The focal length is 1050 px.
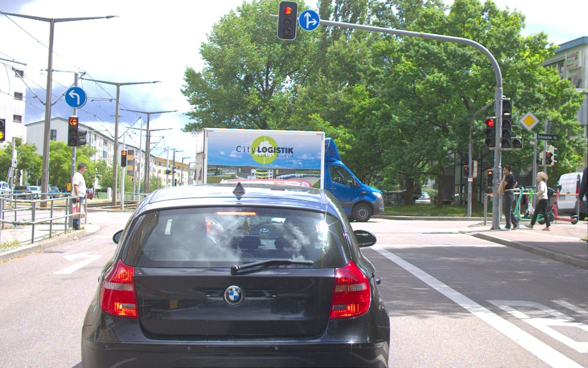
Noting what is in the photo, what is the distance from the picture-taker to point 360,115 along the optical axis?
235 feet

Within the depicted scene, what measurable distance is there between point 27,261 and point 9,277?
9.50ft

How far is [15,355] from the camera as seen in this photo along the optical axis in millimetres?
8604

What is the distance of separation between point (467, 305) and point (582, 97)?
48.7 metres

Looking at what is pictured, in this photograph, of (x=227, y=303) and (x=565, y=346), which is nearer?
(x=227, y=303)

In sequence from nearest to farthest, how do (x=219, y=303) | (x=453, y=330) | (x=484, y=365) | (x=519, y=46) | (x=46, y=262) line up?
1. (x=219, y=303)
2. (x=484, y=365)
3. (x=453, y=330)
4. (x=46, y=262)
5. (x=519, y=46)

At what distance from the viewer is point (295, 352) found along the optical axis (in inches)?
208

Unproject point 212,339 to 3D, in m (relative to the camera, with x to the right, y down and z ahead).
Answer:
(-0.40, 0.79, 5.27)

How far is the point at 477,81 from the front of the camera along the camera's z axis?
187ft

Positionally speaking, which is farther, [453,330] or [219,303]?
[453,330]

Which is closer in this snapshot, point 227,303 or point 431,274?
point 227,303

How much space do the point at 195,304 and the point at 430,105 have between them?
5829cm

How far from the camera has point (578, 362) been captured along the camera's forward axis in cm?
874

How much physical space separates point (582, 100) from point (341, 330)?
183 feet

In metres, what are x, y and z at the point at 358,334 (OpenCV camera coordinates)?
(0.34, 0.79, 5.39)

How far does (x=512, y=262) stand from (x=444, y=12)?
41679 mm

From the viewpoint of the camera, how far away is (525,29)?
2193 inches

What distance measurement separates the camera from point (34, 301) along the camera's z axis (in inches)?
479

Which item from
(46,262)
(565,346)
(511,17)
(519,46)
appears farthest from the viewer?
(511,17)

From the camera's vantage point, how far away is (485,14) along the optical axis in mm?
58665

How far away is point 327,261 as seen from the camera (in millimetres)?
5833

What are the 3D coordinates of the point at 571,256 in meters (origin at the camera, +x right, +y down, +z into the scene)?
(5.11, 1.39, 19.23)

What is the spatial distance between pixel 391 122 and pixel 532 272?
4592 cm
